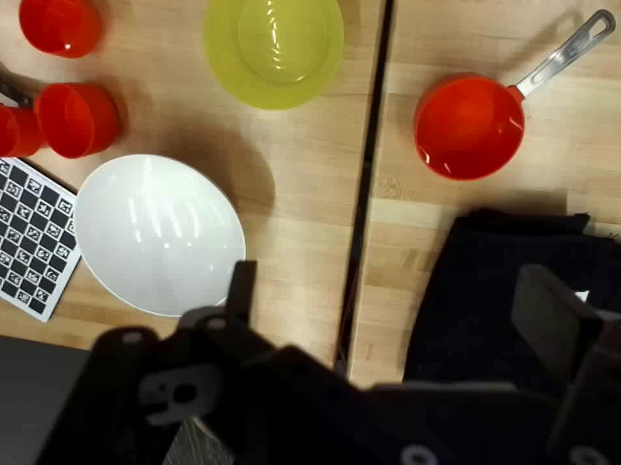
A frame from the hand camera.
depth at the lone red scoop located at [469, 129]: 44.2 centimeters
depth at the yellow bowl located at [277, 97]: 43.7 centimeters
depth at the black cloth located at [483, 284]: 47.0 centimeters
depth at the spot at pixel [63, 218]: 54.5 centimeters
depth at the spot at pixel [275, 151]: 48.3 centimeters
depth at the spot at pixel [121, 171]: 45.5 centimeters
